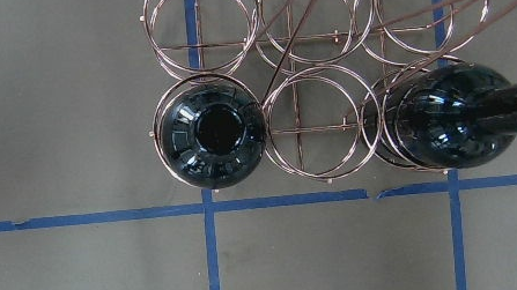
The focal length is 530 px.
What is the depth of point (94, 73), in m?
0.516
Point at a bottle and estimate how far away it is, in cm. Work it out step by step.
Position in the image: (452, 118)
Edges: (477, 65), (477, 164)
Size in pixels = 164 - 65 = 99 px
Actual size ≈ 6.5 cm
Distance from the camera = focal length · actual size / size in pixels = 530 · 6.5 / 99 = 34.8 cm
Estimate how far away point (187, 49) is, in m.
0.514
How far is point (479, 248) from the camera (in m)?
0.518
